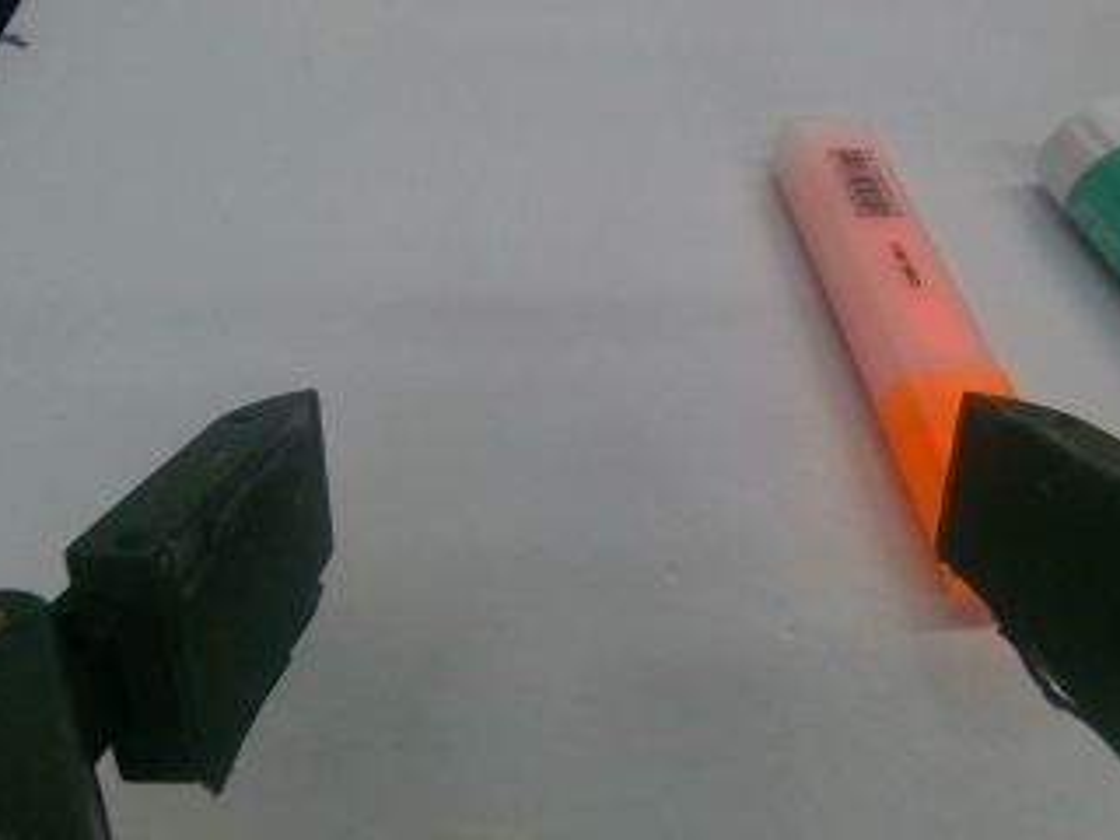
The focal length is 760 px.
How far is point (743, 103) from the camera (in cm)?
20.9
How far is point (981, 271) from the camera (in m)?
0.179
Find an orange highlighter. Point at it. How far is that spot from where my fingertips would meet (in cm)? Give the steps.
Where the fingertips would meet: pixel (624, 433), depth ≈ 11.2 cm
Orange highlighter: pixel (918, 348), depth ≈ 14.4 cm
Forward = object depth − fingertip depth = 14.4 − 11.2 = 3.2 cm
Right of the fingertips ≈ 5.9 cm
Down from the fingertips ≈ -1.6 cm
Distance = √(forward² + right² + down²) = √(3.2² + 5.9² + (-1.6)²) = 6.9 cm
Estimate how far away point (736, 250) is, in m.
0.177
